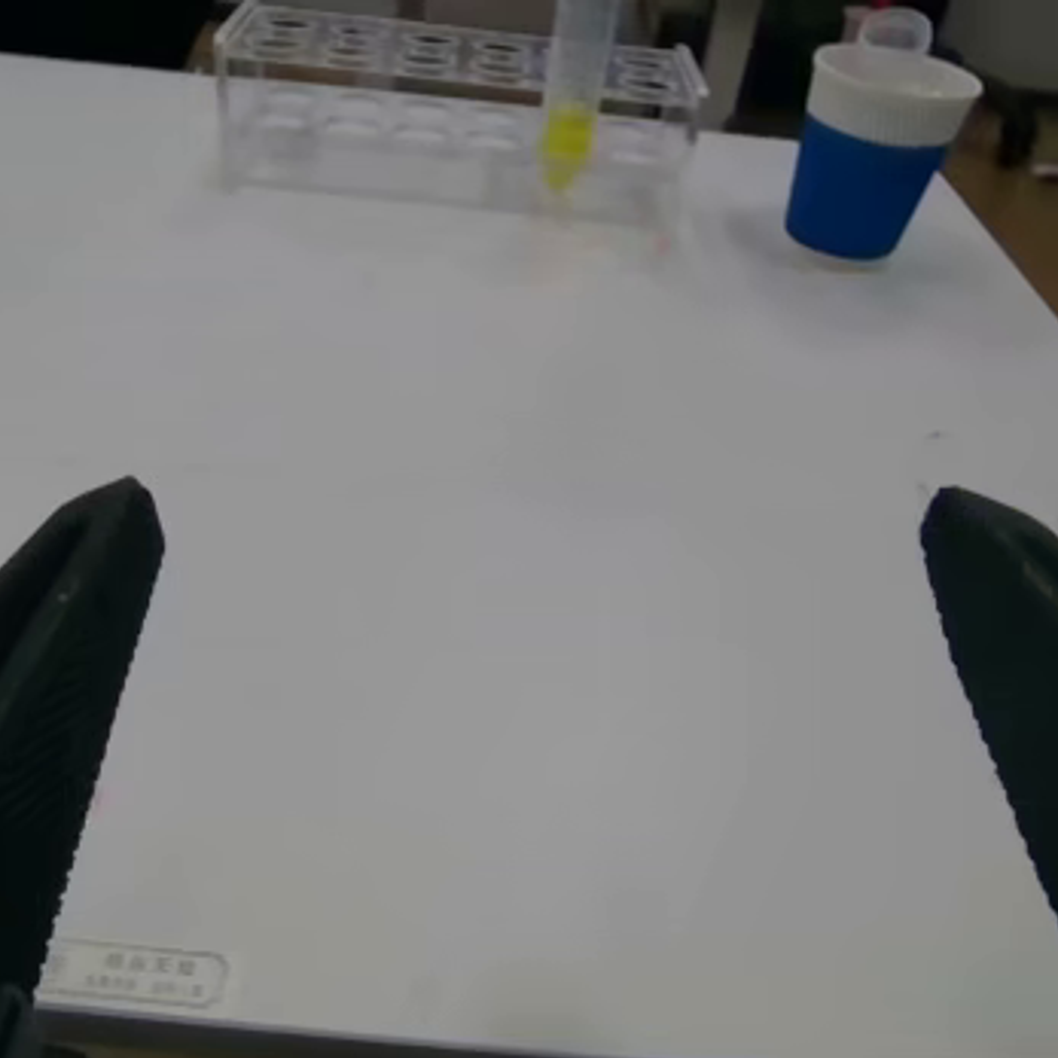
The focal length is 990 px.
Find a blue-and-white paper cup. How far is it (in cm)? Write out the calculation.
Pixel: (891, 96)
Edge pixels: (803, 142), (938, 166)
Apparent size = sqrt((938 - 803)^2 + (166 - 142)^2) = 137 px
Actual size ≈ 6.4 cm
Distance from the camera = focal length * actual size / apparent size = 990 * 6.4 / 137 = 46.2 cm
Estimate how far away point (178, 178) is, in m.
0.521
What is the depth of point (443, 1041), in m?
0.213
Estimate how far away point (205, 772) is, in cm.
25.7
